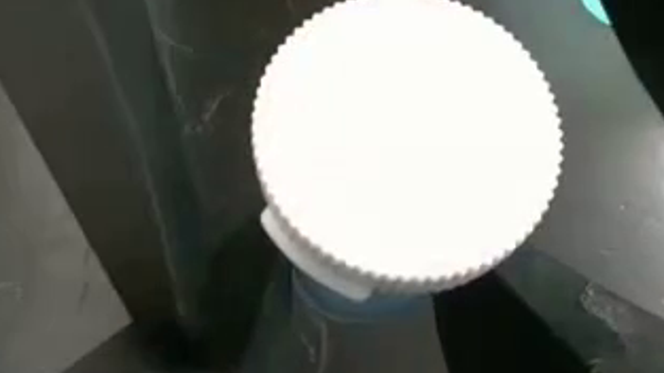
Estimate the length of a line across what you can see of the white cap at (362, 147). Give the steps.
Physical span ≈ 2.5 cm
Opposite edges: (255, 163), (559, 119)
Span in pixels = √((559 - 255)² + (163 - 119)²) = 307 px
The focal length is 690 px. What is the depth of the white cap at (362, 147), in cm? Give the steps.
Depth = focal length · physical span / span in pixels = 690 · 2.5 / 307 = 5.6 cm
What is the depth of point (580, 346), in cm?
6.3
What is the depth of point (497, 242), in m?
0.053
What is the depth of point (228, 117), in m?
0.266
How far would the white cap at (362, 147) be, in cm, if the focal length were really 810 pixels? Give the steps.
Depth = focal length · physical span / span in pixels = 810 · 2.5 / 307 = 6.6 cm
